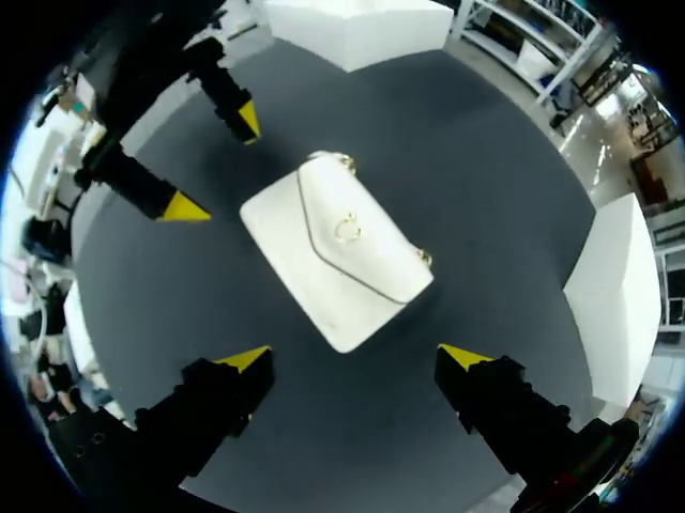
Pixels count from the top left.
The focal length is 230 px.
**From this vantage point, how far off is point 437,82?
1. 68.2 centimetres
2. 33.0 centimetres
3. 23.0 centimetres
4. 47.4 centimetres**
2.

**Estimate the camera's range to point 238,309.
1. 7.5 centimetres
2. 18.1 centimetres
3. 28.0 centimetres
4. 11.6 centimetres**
3.

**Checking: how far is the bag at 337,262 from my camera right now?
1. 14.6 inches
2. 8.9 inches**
2.

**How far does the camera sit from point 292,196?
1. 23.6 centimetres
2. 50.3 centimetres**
1.

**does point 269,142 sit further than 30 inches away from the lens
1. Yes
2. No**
2.

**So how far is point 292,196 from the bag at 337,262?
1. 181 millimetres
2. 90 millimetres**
2.

